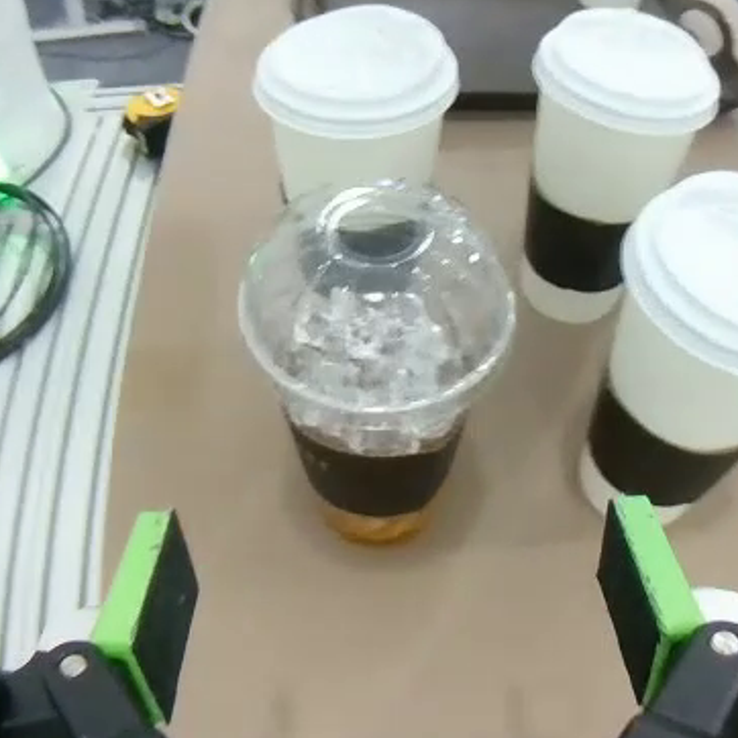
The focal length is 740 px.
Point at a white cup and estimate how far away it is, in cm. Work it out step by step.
Pixel: (355, 86)
Edges: (263, 110), (458, 86)
Apparent size = √((458 − 263)² + (110 − 86)²) = 196 px
Actual size ≈ 8.3 cm
Distance = focal length × actual size ÷ apparent size = 740 × 8.3 ÷ 196 = 31.3 cm
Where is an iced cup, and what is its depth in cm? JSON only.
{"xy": [378, 306], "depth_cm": 21.0}
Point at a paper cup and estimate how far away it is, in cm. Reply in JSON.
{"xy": [626, 80], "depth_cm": 31.4}
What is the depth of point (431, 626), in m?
0.307
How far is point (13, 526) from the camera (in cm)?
44.0
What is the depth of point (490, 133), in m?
0.556
